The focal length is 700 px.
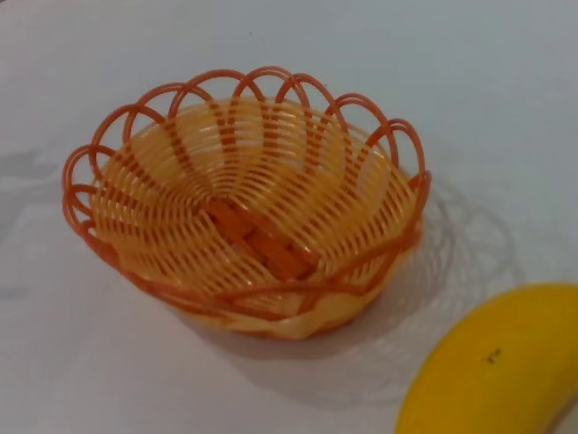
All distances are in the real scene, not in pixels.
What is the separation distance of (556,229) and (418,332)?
7.9 centimetres

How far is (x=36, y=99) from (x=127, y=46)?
0.080 m

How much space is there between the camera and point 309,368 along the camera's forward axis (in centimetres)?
28.7

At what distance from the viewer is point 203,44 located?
50.9 cm

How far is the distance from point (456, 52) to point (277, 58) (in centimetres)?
11.6

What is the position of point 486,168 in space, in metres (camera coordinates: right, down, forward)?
(0.096, -0.023, 0.342)

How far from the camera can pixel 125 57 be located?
52.9 cm

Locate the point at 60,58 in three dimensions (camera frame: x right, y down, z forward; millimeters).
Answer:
(-182, -127, 563)

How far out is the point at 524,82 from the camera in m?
0.379

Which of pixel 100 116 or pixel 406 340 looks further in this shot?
pixel 100 116

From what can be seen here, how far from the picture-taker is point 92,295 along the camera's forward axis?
339 millimetres

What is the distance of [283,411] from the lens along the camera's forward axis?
10.88 inches

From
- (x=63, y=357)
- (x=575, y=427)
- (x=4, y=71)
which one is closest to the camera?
(x=575, y=427)

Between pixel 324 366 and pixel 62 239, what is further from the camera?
pixel 62 239

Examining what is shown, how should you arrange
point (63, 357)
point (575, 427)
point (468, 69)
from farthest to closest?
point (468, 69) → point (63, 357) → point (575, 427)

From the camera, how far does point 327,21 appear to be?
48.3 centimetres

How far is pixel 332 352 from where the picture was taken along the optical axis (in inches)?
11.43

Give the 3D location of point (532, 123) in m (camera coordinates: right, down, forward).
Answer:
(0.123, -0.047, 0.355)

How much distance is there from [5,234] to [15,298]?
0.056 meters

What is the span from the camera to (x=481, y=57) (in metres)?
0.403

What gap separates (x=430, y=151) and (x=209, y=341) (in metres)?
0.148

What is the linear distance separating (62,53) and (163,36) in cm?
9.1
